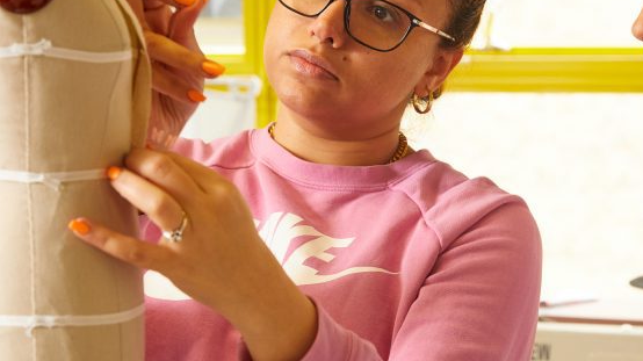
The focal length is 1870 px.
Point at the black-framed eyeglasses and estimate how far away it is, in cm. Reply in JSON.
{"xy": [359, 8], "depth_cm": 162.3}
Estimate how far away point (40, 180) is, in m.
1.291
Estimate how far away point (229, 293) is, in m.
1.285
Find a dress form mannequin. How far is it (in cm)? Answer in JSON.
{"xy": [44, 167], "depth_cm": 129.0}
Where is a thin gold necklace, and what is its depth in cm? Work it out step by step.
Location: (394, 157)
Opposite edges: (267, 130), (406, 150)
Size in the image = sqrt((406 - 267)^2 + (150 - 130)^2) = 140 px
True size: about 12.8 cm
Depth = focal length * true size / size in the image = 1870 * 12.8 / 140 = 171.0 cm
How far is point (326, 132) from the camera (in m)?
1.649
